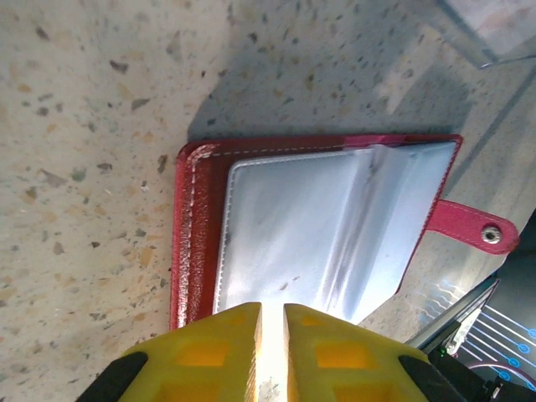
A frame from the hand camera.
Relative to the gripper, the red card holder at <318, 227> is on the right.
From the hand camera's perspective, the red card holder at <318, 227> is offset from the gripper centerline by one centimetre up.
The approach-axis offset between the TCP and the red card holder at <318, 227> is three centimetres.
